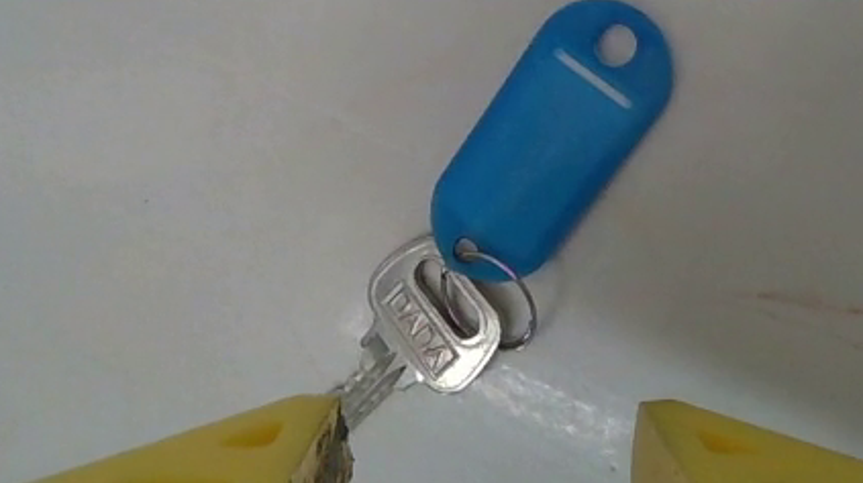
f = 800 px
<question>Looking at the frame, which way is the blue plastic tag @ 557,135 from the silver key @ 431,327, up or down?</question>
<answer>up</answer>
<question>So if the arm pushes the gripper 80 mm forward, do the fingertips end up past the blue plastic tag @ 557,135 or not? Return a boolean.</question>
<answer>True</answer>
